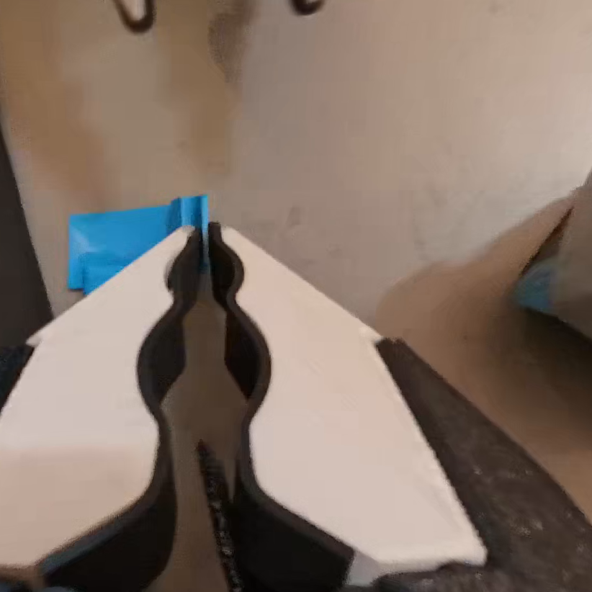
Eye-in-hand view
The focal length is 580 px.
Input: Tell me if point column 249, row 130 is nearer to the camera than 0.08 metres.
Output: No
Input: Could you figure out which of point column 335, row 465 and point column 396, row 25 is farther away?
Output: Point column 396, row 25
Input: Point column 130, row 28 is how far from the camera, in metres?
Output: 0.173 metres
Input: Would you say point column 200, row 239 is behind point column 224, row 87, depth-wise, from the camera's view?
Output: No
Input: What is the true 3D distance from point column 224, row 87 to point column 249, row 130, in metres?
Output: 0.017 metres
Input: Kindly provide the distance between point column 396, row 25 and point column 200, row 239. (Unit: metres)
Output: 0.090 metres
